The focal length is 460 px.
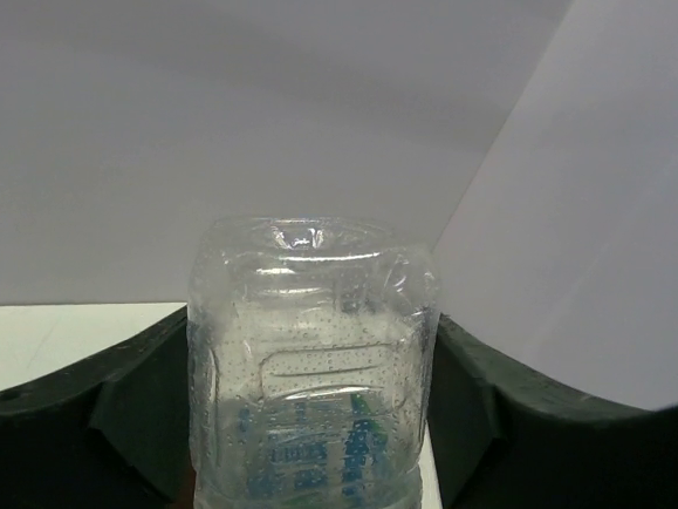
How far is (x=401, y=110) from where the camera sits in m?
0.642

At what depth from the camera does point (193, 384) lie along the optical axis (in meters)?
0.127

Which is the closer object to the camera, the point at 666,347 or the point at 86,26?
the point at 86,26

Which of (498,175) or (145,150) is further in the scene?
(498,175)

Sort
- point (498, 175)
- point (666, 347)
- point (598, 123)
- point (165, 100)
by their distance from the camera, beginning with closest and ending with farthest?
point (165, 100), point (666, 347), point (598, 123), point (498, 175)

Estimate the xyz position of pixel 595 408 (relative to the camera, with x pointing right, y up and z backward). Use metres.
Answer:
(0.038, -0.023, -0.069)

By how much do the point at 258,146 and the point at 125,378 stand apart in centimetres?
50.4

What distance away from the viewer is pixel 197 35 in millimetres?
460

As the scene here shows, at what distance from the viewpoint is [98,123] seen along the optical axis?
459 millimetres

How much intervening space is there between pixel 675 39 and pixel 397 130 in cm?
35.2

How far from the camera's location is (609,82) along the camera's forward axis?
63.4cm

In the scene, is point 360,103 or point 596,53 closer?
point 360,103

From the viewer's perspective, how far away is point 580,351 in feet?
2.105

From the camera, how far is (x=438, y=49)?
0.615 metres

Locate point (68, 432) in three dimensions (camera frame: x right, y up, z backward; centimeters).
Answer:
(-4.2, -2.8, -6.9)

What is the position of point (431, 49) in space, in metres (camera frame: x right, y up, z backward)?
(0.121, 0.268, -0.609)

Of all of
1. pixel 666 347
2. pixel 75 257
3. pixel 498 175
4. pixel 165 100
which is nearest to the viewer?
pixel 165 100

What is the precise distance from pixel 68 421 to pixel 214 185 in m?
0.519

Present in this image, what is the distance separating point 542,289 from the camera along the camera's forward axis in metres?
0.691

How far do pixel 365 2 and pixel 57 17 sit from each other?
317 millimetres

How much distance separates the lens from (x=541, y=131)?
0.709 metres

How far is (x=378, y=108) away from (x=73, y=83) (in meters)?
0.363

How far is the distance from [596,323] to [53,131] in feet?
2.268
